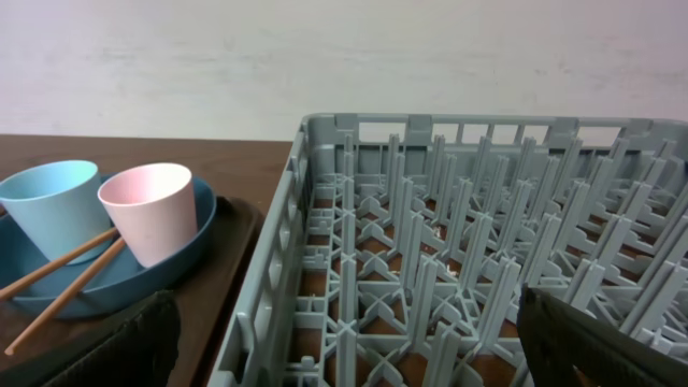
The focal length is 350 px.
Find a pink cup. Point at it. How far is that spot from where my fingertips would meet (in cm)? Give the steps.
Where the fingertips would meet: at (340, 320), depth ~ 9.5 cm
Pink cup: at (166, 202), depth ~ 28.9 cm
Forward = object depth - fingertip depth = 28.9 - 9.5 = 19.4 cm
Right of the fingertips ~ -14.5 cm
Down from the fingertips ~ -2.6 cm
Distance = sqrt(forward**2 + right**2 + down**2) = sqrt(19.4**2 + (-14.5)**2 + (-2.6)**2) = 24.4 cm
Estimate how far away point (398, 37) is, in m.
0.519
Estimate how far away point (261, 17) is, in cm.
51.7
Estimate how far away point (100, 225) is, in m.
0.334
